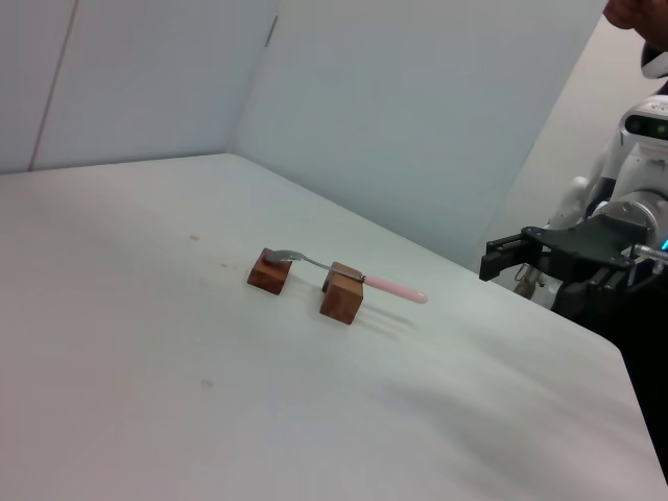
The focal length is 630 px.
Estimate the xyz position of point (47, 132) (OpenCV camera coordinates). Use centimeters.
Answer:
(-24.8, -10.8, 57.0)

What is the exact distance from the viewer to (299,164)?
938 mm

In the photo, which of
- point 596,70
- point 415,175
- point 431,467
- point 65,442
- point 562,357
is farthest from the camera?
point 596,70

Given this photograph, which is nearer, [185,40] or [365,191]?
[185,40]

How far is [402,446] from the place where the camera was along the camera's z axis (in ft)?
1.33

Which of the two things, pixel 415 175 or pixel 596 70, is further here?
pixel 596 70

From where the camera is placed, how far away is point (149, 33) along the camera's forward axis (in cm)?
63.5

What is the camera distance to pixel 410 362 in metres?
0.53

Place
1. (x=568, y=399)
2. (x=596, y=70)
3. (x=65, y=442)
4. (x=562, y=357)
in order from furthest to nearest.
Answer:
(x=596, y=70), (x=562, y=357), (x=568, y=399), (x=65, y=442)

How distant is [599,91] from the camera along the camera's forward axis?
7.496ft

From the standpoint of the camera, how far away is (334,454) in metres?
0.37

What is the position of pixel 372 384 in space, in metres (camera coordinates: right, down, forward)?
(0.033, 0.096, 0.464)

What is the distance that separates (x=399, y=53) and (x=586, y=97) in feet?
5.54

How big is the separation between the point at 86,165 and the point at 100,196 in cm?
7.9

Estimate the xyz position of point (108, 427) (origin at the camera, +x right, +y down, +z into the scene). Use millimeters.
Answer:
(-108, 86, 317)

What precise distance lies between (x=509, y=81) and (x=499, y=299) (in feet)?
0.96

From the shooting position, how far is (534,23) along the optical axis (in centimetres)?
83.0

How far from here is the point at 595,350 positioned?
76.7cm

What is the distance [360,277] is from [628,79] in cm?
205.6

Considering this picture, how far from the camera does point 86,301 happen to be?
1.360 ft

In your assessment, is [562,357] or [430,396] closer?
[430,396]

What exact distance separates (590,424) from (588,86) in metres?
2.03

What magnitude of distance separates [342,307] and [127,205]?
225 millimetres
